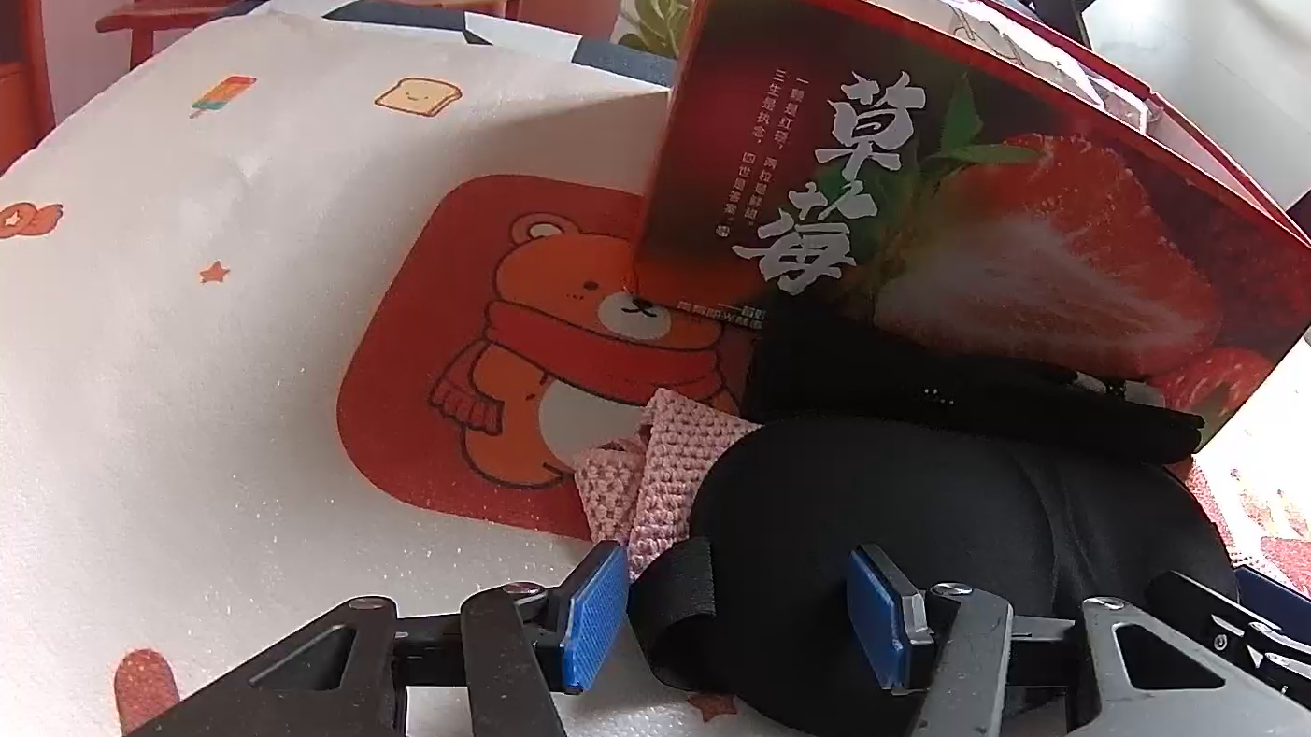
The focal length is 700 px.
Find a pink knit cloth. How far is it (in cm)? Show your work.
Location: (635, 485)
Edges: (591, 537), (718, 410)
Size in the image = sqrt((718 - 591)^2 + (537 - 410)^2) = 180 px
True size: about 5.1 cm
Distance = focal length * true size / size in the image = 700 * 5.1 / 180 = 19.8 cm
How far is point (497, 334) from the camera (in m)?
0.23
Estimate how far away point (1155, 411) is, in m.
0.24
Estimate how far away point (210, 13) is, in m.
0.46
